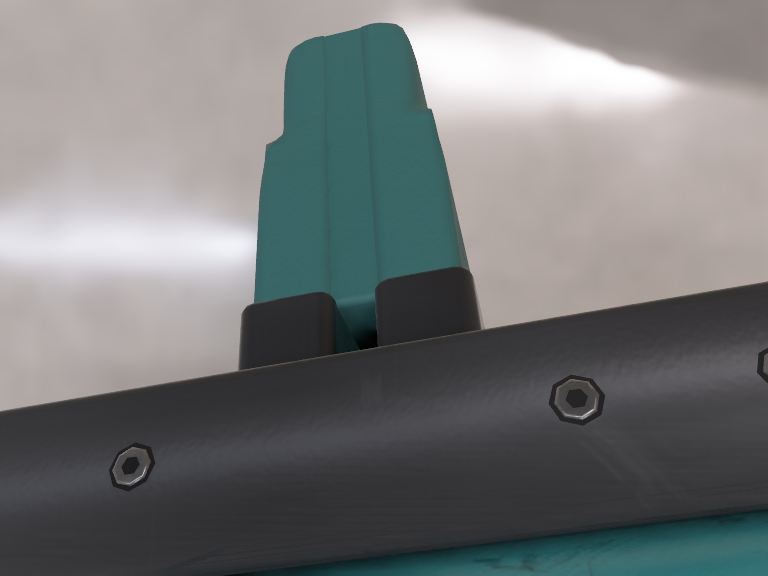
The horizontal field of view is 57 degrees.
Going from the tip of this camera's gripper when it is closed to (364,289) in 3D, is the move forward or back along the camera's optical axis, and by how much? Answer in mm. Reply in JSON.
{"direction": "back", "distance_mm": 44}

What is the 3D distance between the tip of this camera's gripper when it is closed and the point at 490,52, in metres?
0.115

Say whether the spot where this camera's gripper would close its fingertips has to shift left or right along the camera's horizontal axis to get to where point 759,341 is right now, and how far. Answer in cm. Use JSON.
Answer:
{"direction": "right", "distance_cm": 3.5}

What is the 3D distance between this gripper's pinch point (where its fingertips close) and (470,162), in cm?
10.7

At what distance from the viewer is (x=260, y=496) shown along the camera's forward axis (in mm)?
65

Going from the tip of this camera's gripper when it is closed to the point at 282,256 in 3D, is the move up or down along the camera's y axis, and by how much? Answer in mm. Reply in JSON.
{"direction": "down", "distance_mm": 27}

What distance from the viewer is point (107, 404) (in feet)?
0.243

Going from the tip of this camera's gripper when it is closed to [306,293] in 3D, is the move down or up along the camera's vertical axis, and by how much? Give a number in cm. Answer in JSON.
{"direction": "down", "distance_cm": 3.2}

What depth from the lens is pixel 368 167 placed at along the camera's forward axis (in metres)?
0.094

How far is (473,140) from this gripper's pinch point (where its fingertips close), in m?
0.108

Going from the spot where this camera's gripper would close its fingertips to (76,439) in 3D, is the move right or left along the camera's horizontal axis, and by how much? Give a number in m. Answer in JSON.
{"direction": "left", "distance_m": 0.029}

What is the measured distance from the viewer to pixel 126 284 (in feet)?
0.772

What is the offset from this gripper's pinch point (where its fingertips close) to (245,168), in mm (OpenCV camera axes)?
(-43, -8, 104)

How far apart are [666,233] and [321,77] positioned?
162 mm

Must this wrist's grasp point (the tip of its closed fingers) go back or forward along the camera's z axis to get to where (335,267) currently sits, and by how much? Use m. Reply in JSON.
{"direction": "back", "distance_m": 0.041}

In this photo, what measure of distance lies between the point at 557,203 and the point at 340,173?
150mm

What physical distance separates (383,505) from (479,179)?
0.180 metres

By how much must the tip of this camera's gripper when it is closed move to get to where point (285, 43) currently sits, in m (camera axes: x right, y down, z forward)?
(-0.029, -0.048, 0.100)

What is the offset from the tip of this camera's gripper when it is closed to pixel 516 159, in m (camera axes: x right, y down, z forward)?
(0.046, -0.011, 0.102)

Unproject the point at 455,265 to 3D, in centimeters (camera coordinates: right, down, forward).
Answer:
(0.8, -0.3, 8.2)
